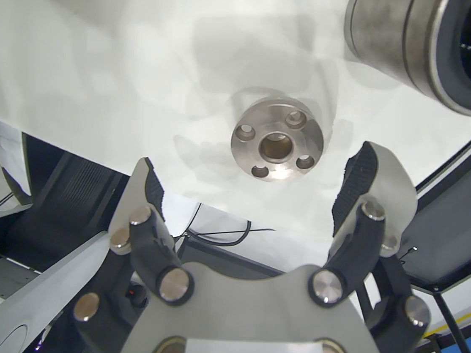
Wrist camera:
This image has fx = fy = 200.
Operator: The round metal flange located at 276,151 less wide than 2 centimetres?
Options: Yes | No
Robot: No
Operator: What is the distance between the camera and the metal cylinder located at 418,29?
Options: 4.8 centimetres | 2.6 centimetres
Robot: 4.8 centimetres
